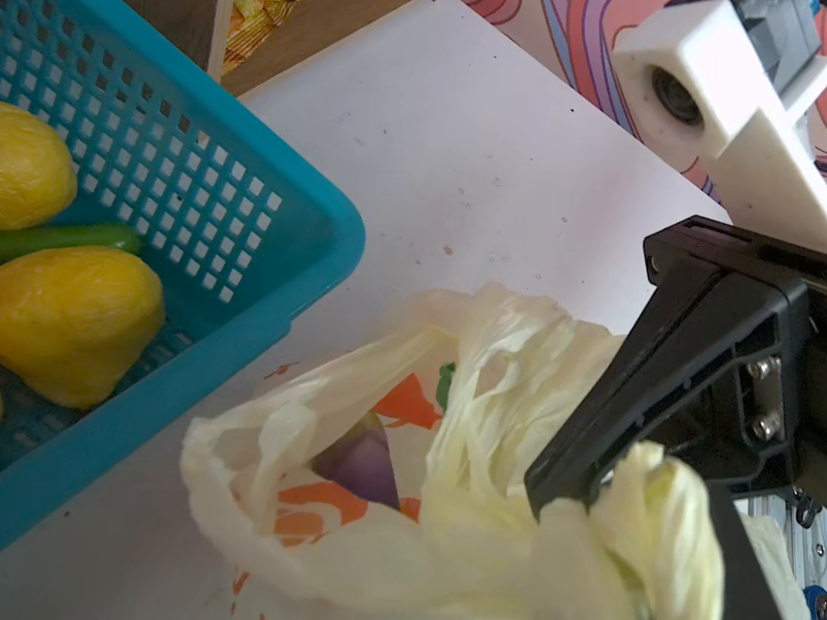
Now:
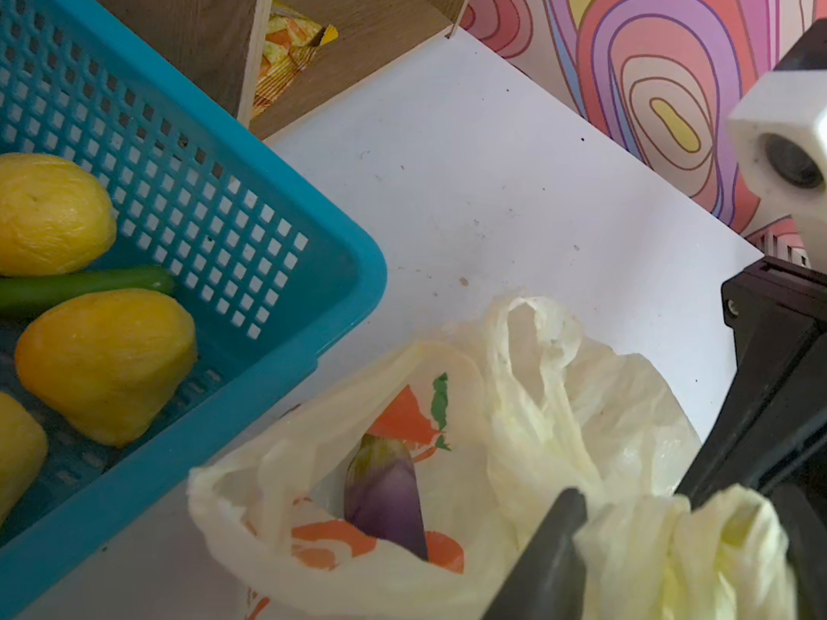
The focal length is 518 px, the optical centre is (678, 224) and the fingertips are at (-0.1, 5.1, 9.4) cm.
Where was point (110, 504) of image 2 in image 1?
[66, 467]
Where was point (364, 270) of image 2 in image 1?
[340, 232]
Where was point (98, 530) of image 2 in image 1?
[52, 493]
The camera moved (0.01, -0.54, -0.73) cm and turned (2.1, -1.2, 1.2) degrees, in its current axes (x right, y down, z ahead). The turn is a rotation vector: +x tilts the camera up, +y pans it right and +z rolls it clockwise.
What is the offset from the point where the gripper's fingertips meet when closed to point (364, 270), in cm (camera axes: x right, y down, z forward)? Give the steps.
Same point in image 1: (340, 232)
Lens distortion: small, but non-square pixels can throw off triangulation
Estimated depth ~ 26.2 cm
Right of the camera ~ -16.0 cm
Down from the camera ~ 2.2 cm
Offset = (right, down, depth) - fingertips = (-16.0, 2.2, 26.2) - (-0.1, 5.1, 9.4) = (-15.9, -2.9, 16.8) cm
Would closing now pinch that exact spot? no
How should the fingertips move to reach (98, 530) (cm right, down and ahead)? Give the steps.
Same point in image 1: (52, 493)
Lens distortion: small
Corrected for the turn = (52, 493) rotated by (-2.1, 1.2, -1.2) degrees = (72, 524)
Disparity in x = 72 - 98 = -26 px
Pixels from centre = 72 - 678 = -606 px
Depth = (focal length * move right - pixels from centre * move ahead) / disparity = (518 * 0.01 - (-606) * (-0.73)) / (-26) = (5.18 - 442.38) / (-26) = -437.2 / (-26) = 16.8 cm
Right of the camera ~ -18.9 cm
Down from the camera ~ 9.3 cm
Offset = (right, down, depth) - fingertips = (-18.9, 9.3, 16.8) - (-0.1, 5.1, 9.4) = (-18.8, 4.2, 7.4) cm
Would closing now pinch that exact spot? no
